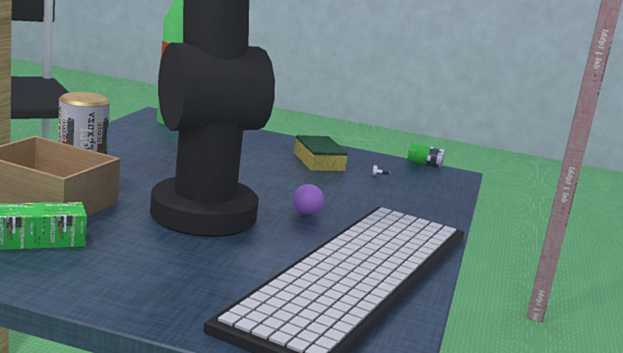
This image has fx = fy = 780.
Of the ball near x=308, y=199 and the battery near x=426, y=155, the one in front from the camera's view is the ball.
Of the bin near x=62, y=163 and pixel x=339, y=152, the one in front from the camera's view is the bin near x=62, y=163.
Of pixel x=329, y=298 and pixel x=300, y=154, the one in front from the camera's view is pixel x=329, y=298.
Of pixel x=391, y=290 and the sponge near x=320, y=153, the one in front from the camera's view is pixel x=391, y=290.
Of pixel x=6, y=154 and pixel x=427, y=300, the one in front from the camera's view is pixel x=427, y=300.
